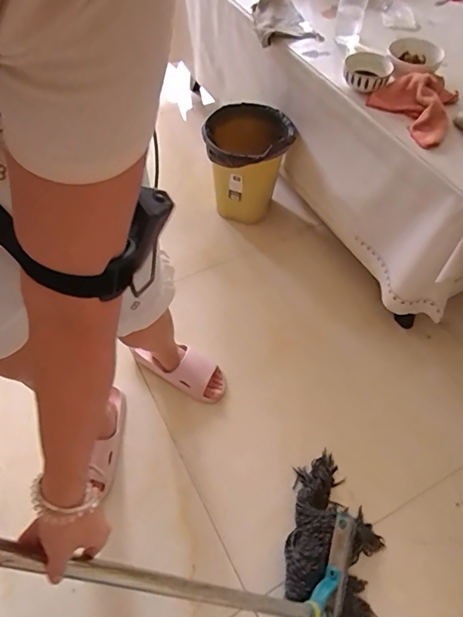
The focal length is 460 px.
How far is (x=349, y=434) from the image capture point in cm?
108.2

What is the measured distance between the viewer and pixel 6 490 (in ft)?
3.311

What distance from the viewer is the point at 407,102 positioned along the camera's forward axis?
1038mm

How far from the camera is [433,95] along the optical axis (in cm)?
101.4

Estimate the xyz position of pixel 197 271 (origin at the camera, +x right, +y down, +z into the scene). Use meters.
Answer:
(-0.101, -0.109, 1.348)

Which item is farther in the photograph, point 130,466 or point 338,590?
point 130,466

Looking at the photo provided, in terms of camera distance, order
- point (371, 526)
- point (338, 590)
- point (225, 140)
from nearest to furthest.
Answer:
point (338, 590), point (371, 526), point (225, 140)

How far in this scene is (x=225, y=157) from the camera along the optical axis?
4.069ft

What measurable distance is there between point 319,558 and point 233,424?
34.2cm

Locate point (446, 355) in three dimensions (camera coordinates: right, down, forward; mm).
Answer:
(560, 122, 1189)

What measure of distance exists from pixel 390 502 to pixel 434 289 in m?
0.488

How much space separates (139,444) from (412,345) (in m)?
0.744

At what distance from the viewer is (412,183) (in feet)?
3.145

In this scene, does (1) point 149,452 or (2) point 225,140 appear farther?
(2) point 225,140

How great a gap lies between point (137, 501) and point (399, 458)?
1.943ft

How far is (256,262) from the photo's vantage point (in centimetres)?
140.6

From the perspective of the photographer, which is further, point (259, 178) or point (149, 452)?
point (259, 178)

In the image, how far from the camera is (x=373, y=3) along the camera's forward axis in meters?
1.395

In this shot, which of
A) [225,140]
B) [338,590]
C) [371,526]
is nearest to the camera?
[338,590]

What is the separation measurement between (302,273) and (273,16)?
740mm

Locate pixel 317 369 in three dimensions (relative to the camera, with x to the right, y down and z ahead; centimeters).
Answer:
(22.7, 16.1, 120.1)

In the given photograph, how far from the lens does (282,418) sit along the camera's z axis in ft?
3.617

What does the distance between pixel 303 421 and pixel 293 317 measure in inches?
12.86
